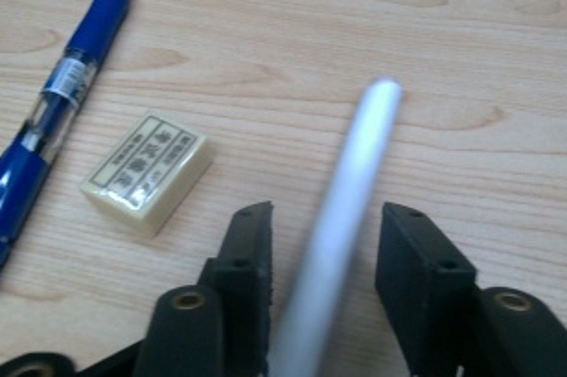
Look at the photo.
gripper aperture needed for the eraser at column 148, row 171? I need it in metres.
0.023
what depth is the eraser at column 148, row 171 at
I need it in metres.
0.110
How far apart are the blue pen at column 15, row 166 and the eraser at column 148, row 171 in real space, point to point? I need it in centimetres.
4.0
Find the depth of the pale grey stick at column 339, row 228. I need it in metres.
0.112
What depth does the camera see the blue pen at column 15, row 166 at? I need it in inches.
4.5
